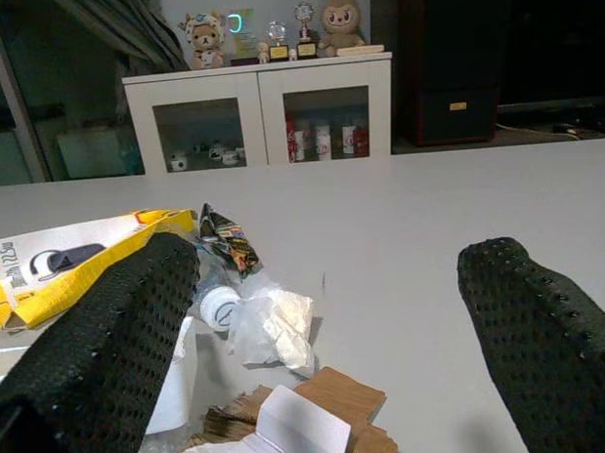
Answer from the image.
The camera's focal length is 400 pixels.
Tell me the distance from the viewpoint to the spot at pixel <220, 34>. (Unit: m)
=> 1.250m, roughly.
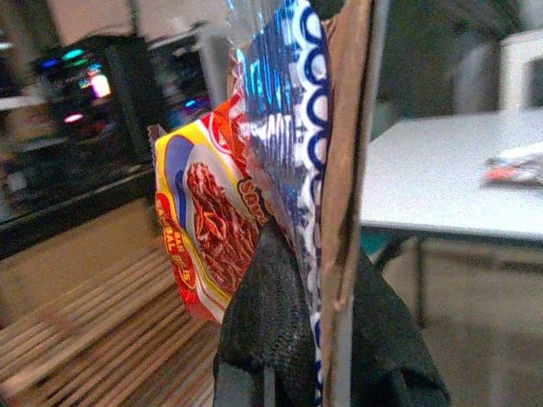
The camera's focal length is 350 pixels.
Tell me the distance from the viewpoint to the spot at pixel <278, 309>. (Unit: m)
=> 0.062m, roughly.
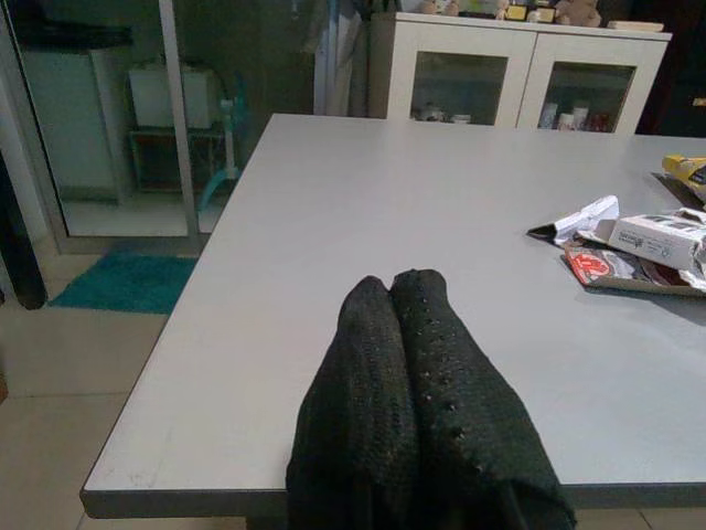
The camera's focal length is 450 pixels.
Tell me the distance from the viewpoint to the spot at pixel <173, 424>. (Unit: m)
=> 0.194m, roughly.
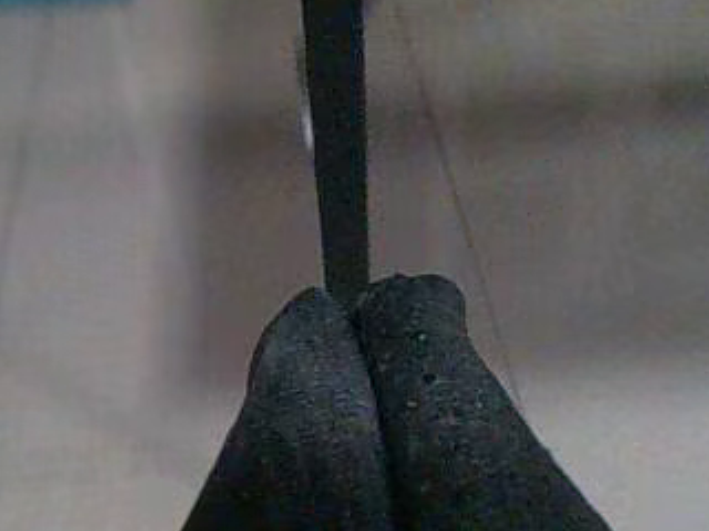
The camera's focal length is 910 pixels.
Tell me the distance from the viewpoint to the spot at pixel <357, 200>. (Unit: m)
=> 0.498m, roughly.
